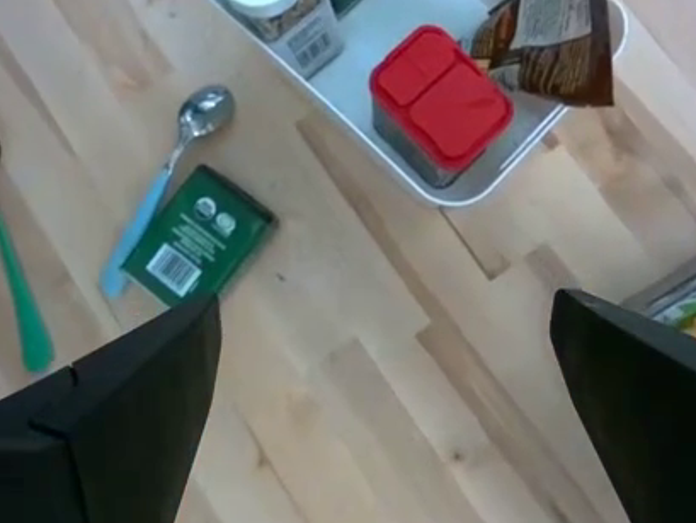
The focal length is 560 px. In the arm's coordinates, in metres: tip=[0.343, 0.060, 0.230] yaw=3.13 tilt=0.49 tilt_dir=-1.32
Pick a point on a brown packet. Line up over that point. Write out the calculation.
Brown packet: pixel (541, 43)
Going straight down, the gripper lands at: (418, 303)
Gap right in the image ≈ 0.067 m
Gap up in the image ≈ 0.135 m
Image right, in the arm's axes = (cos(yaw), sin(yaw)) = (cos(3.13), sin(3.13)) = (-1.000, 0.012)
Image up, in the arm's axes = (-sin(yaw), cos(yaw)) = (-0.012, -1.000)
Move = gap right × image right + gap up × image up = 0.067 × (-1.000, 0.012) + 0.135 × (-0.012, -1.000) = (-0.069, -0.134) m
New position = tip + move = (0.343, 0.060) + (-0.069, -0.134) = (0.274, -0.074) m
Length of the move = √((-0.069)² + (-0.134)²) = 0.151 m
Lined up before the move (within 0.02 m)? 0.151 ≥ 0.02, so no
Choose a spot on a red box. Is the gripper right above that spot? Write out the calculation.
Red box: pixel (443, 109)
Going straight down, the gripper lands at: (418, 303)
Gap right in the image ≈ 0.015 m
Gap up in the image ≈ 0.094 m
Image right, in the arm's axes = (cos(yaw), sin(yaw)) = (cos(3.13), sin(3.13)) = (-1.000, 0.012)
Image up, in the arm's axes = (-sin(yaw), cos(yaw)) = (-0.012, -1.000)
Move = gap right × image right + gap up × image up = 0.015 × (-1.000, 0.012) + 0.094 × (-0.012, -1.000) = (-0.016, -0.094) m
New position = tip + move = (0.343, 0.060) + (-0.016, -0.094) = (0.327, -0.034) m
Length of the move = √((-0.016)² + (-0.094)²) = 0.095 m
Lined up (within 0.02 m)? 0.095 ≥ 0.02, so no
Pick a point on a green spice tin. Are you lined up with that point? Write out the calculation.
Green spice tin: pixel (211, 225)
Going straight down, the gripper lands at: (418, 303)
Gap right in the image ≈ -0.120 m
Gap up in the image ≈ 0.046 m
Image right, in the arm's axes = (cos(yaw), sin(yaw)) = (cos(3.13), sin(3.13)) = (-1.000, 0.012)
Image up, in the arm's axes = (-sin(yaw), cos(yaw)) = (-0.012, -1.000)
Move = gap right × image right + gap up × image up = -0.120 × (-1.000, 0.012) + 0.046 × (-0.012, -1.000) = (0.119, -0.047) m
New position = tip + move = (0.343, 0.060) + (0.119, -0.047) = (0.462, 0.013) m
Length of the move = √(0.119² + (-0.047)²) = 0.128 m
Lined up (within 0.02 m)? 0.128 ≥ 0.02, so no
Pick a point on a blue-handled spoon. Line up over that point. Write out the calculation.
Blue-handled spoon: pixel (208, 109)
Going straight down, the gripper lands at: (418, 303)
Gap right in the image ≈ -0.133 m
Gap up in the image ≈ 0.124 m
Image right, in the arm's axes = (cos(yaw), sin(yaw)) = (cos(3.13), sin(3.13)) = (-1.000, 0.012)
Image up, in the arm's axes = (-sin(yaw), cos(yaw)) = (-0.012, -1.000)
Move = gap right × image right + gap up × image up = -0.133 × (-1.000, 0.012) + 0.124 × (-0.012, -1.000) = (0.132, -0.126) m
New position = tip + move = (0.343, 0.060) + (0.132, -0.126) = (0.475, -0.066) m
Length of the move = √(0.132² + (-0.126)²) = 0.182 m
Lined up before the move (within 0.02 m)? 0.182 ≥ 0.02, so no
